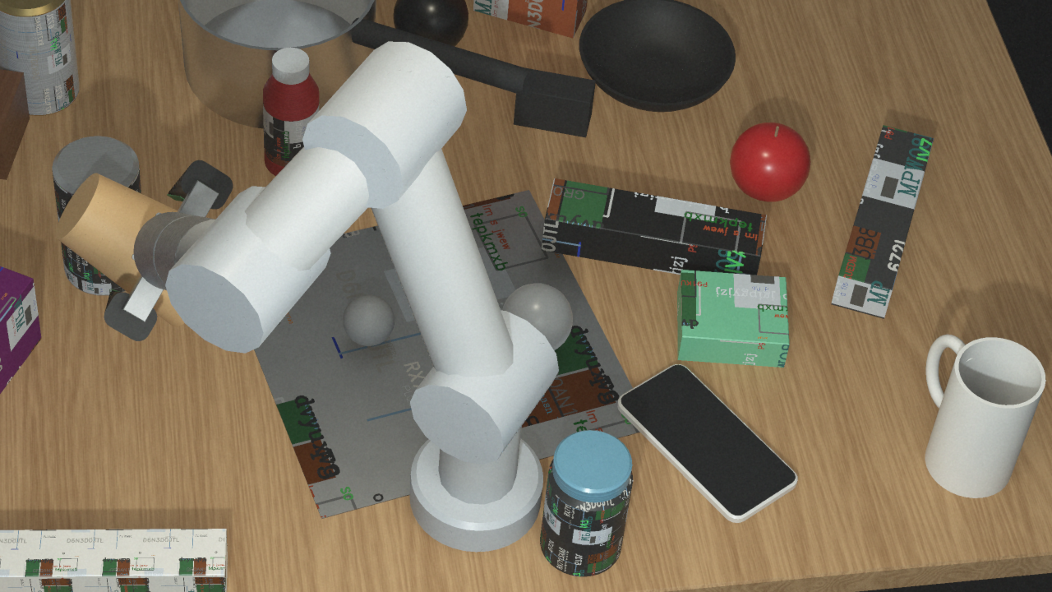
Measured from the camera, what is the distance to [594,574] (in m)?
1.71

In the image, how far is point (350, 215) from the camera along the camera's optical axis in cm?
150.4

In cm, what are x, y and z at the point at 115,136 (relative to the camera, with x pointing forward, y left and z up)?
(197.9, 34.9, 13.6)

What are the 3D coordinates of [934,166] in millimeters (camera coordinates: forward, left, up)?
(2022, -355, 113)

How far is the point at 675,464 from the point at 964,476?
0.720 feet

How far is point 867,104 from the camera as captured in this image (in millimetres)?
2068

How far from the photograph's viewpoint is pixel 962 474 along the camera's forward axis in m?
1.77

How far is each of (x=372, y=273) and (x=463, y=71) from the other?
0.18 meters

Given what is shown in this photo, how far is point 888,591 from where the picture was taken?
8.334ft

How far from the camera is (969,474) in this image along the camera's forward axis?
176.8 centimetres

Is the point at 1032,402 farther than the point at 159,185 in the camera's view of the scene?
No

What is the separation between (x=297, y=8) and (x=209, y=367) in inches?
16.47

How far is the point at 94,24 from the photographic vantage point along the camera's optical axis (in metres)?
2.07

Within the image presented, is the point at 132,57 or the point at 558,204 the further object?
the point at 132,57

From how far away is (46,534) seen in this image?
5.453ft

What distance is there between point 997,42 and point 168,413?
851 millimetres
